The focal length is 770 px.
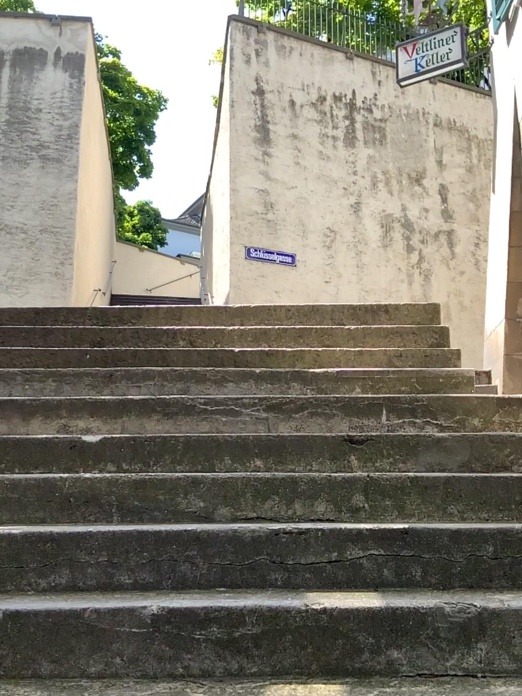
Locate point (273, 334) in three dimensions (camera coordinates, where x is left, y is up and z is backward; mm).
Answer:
(-66, 68, -3912)

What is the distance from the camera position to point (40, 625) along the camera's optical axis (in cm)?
180

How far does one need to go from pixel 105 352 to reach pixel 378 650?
2.34 m

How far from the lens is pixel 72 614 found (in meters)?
1.82

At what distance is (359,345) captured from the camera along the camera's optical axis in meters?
3.71

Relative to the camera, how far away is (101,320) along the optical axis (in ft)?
13.9

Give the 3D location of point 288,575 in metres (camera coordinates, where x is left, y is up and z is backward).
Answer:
(-0.07, -0.62, -2.05)

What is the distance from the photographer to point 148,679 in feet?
5.49

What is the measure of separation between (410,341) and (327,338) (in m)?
0.41

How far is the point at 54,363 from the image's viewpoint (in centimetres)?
358

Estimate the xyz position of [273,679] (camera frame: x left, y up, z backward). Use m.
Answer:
(-0.03, -0.74, -1.67)

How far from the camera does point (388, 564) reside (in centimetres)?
206

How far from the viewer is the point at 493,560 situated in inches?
81.2

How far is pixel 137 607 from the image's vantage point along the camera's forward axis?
5.99 feet
